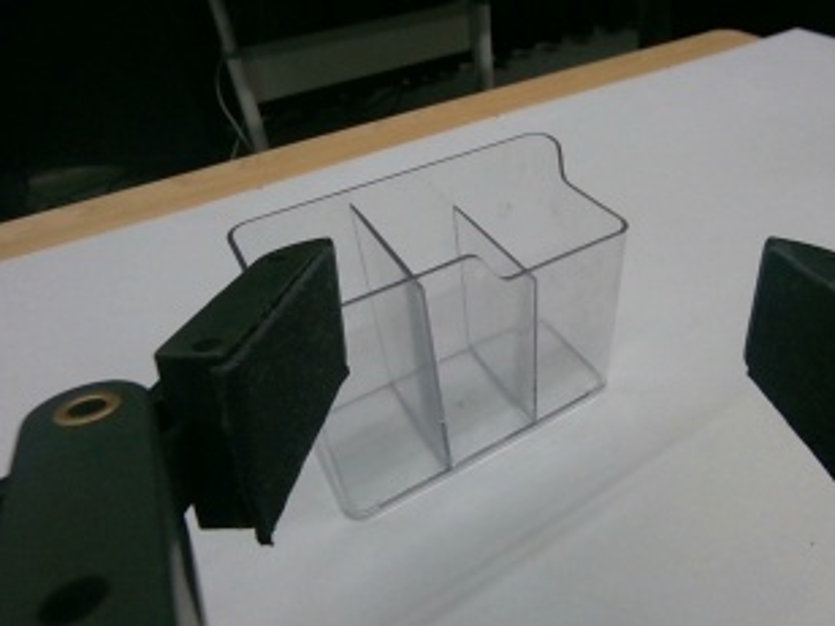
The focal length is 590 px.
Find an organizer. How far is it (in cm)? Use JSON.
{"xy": [454, 291], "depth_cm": 18.2}
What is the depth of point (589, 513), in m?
0.222
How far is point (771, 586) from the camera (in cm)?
19.9
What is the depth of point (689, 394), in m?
0.265
